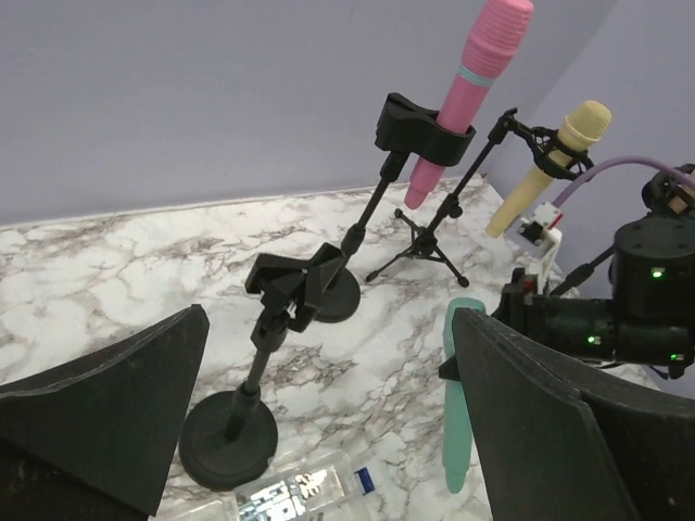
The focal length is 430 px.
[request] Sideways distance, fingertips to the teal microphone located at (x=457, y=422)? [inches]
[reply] 4.8 in to the right.
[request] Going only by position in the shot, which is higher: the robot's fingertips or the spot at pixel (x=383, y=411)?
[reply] The robot's fingertips.
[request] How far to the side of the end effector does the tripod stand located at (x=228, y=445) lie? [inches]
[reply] 5.1 in to the left.
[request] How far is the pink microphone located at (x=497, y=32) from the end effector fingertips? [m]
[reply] 0.322 m.
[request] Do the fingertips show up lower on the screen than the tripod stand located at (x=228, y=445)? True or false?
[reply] False.
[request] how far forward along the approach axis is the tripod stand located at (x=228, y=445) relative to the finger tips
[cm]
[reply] 6.6 cm.
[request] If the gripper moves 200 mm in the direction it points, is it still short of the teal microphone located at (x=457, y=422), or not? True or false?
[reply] False.
